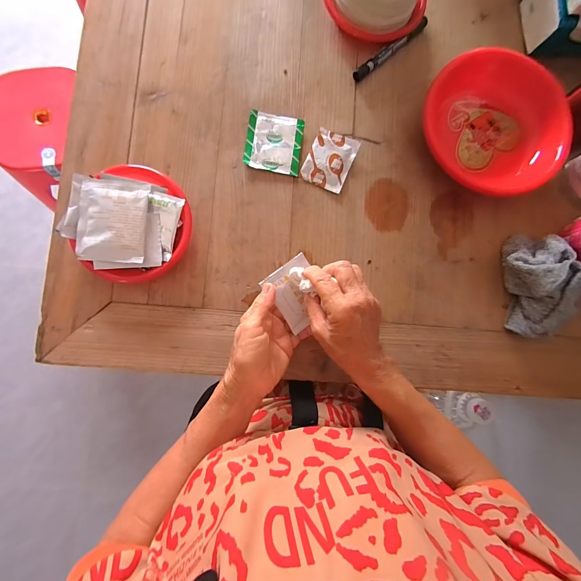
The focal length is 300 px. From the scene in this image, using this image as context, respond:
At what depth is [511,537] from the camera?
0.767 ft

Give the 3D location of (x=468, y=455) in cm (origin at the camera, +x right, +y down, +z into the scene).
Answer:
(18.2, 16.8, 31.0)

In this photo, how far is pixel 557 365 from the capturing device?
402 mm

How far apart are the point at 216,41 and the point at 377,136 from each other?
0.260m

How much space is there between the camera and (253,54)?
42.2cm

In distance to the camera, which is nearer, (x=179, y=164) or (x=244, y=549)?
(x=244, y=549)

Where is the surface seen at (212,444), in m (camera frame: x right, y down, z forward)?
(-0.077, 0.151, 0.299)

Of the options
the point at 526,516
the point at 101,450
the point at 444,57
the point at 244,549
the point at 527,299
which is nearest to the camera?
the point at 244,549

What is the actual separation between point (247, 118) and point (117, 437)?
4.039 ft

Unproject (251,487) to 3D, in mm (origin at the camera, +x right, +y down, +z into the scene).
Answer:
(-31, 156, 241)

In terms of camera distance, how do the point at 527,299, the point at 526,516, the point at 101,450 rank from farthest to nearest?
the point at 101,450, the point at 527,299, the point at 526,516

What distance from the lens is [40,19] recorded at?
47.74 inches

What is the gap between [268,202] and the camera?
406mm

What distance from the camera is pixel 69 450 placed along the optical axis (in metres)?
1.127

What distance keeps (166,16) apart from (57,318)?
43.2 cm

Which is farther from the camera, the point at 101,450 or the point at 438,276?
the point at 101,450

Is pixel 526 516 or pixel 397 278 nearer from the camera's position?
pixel 526 516

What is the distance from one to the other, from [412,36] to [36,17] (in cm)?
158.5

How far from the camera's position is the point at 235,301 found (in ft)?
1.287

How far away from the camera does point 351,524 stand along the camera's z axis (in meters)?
0.206

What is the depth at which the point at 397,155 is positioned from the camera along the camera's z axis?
42.1cm

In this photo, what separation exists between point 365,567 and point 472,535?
0.336ft

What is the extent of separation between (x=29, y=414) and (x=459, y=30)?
1644 mm
